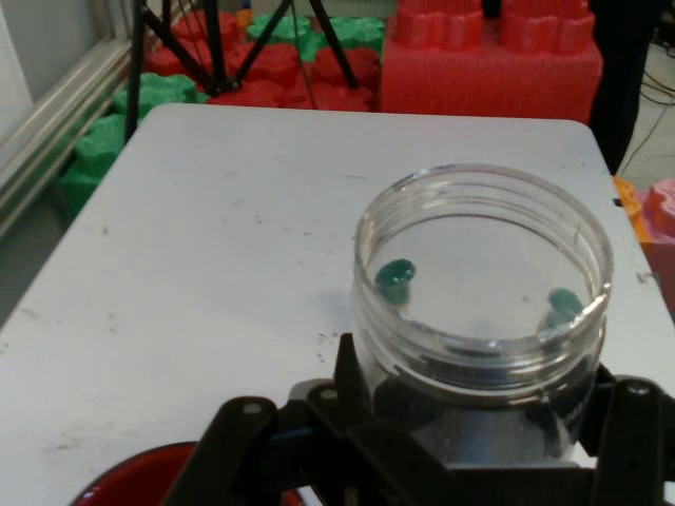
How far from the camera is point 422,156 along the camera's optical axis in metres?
0.79

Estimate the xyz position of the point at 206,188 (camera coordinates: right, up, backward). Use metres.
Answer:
(-0.153, 0.075, -0.742)

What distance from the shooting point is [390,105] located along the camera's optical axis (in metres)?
0.92

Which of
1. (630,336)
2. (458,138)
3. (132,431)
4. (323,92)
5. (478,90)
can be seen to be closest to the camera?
(132,431)

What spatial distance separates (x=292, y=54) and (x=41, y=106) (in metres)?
0.45

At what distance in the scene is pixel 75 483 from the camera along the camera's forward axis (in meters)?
0.46

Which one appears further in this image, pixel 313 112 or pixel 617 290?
pixel 313 112

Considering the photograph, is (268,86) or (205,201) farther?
(268,86)

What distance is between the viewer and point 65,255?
64.8cm

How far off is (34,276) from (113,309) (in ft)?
1.69

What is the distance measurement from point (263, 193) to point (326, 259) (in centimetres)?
13.9

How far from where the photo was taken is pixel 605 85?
115.5 cm

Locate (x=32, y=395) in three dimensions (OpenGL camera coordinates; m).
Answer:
(-0.244, -0.115, -0.515)

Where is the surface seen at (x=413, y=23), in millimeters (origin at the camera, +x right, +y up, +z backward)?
(104, 312, -872)

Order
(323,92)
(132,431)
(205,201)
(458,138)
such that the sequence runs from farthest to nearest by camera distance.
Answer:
(323,92) → (458,138) → (205,201) → (132,431)

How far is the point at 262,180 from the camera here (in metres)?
0.75

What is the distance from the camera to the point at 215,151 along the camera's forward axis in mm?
806

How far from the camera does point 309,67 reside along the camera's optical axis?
1.17 m

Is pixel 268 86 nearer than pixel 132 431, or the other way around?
pixel 132 431

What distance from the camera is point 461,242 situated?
17.8 cm

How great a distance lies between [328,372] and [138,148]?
0.44 metres

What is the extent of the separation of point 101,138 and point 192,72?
169mm

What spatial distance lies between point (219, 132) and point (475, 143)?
33.2 centimetres
